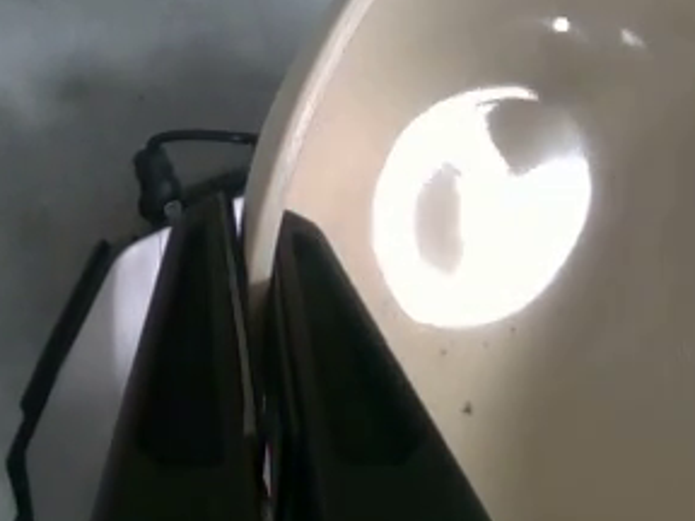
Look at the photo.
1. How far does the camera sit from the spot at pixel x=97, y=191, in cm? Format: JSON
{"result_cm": 66.0}
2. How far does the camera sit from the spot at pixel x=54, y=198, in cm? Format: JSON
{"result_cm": 64.5}
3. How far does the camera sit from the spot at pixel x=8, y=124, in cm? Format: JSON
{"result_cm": 62.4}
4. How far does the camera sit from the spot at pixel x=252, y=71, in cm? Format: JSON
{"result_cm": 70.8}
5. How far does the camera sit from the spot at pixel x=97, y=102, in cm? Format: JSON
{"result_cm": 65.3}
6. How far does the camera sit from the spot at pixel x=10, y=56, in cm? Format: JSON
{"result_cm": 62.1}
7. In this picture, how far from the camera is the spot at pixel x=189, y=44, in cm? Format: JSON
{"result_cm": 68.3}
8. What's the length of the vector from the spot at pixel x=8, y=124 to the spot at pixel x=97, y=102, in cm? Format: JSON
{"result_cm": 7.9}
